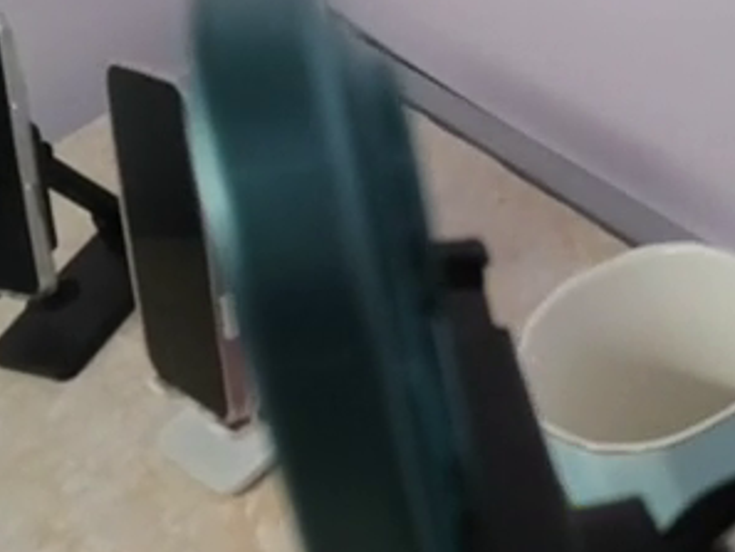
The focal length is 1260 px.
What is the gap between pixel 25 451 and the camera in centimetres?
62.5

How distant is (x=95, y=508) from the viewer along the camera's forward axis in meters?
0.57

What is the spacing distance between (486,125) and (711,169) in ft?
0.69

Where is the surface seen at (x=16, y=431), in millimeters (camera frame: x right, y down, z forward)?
(-181, 80, 642)

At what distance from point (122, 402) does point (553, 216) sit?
0.23 m

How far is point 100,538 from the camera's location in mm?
557

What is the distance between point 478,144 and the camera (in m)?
0.71

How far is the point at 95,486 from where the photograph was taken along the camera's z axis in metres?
0.58

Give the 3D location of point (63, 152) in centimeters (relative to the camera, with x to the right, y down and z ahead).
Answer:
(-21.3, -8.5, 87.4)

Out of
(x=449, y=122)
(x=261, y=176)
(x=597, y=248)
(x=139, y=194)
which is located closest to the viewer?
(x=261, y=176)

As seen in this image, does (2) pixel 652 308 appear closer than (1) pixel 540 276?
Yes

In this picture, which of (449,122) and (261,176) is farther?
(449,122)

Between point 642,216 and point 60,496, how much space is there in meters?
0.31

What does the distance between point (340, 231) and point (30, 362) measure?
0.64 metres

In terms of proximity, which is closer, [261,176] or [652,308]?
[261,176]

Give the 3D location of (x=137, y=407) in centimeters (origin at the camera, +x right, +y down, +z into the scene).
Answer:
(-11.3, 6.4, 62.0)

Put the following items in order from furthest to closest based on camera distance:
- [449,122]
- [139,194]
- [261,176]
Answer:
1. [449,122]
2. [139,194]
3. [261,176]

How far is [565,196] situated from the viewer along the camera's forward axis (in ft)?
2.11

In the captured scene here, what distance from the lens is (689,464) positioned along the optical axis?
1.078 feet

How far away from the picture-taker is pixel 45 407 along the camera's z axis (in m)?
0.65

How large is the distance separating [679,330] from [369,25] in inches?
19.81

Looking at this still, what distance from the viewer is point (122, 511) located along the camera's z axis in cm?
56.5

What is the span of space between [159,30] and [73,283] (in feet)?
0.97
